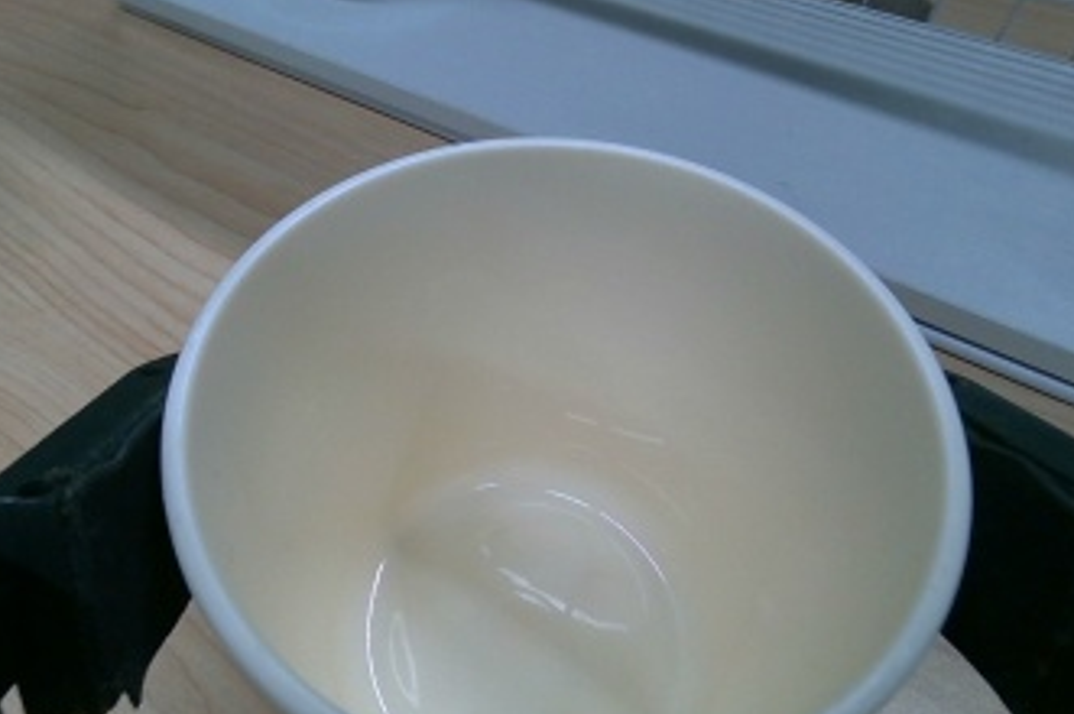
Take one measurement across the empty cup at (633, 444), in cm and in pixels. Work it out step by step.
Real span ~ 7.9 cm
Endpoints: (163, 444), (962, 444)
Span in pixels = 962 - 163 = 799 px
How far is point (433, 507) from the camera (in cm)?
13.4
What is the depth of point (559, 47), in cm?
26.1
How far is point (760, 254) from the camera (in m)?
0.09
